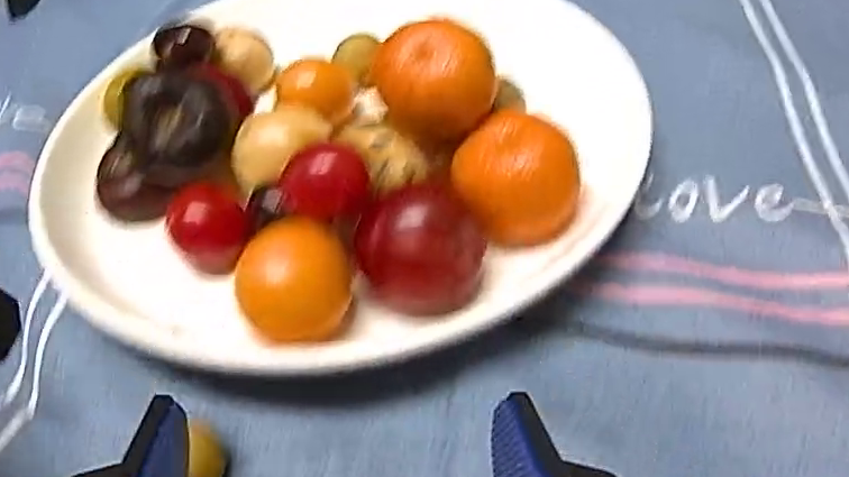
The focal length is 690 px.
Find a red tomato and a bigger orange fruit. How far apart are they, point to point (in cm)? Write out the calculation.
Red tomato: at (207, 225), depth ≈ 24.1 cm
Bigger orange fruit: at (431, 72), depth ≈ 22.5 cm
Difference in the image plane ≈ 9.3 cm
Depth difference = 24.1 − 22.5 = 1.6 cm
Total distance = √(difference in the image plane² + depth difference²) = √(9.3² + 1.6²) = 9.4 cm
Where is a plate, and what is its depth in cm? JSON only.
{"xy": [575, 72], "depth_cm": 28.1}
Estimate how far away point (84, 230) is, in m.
0.27
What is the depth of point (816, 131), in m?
0.25
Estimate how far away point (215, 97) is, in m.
0.26
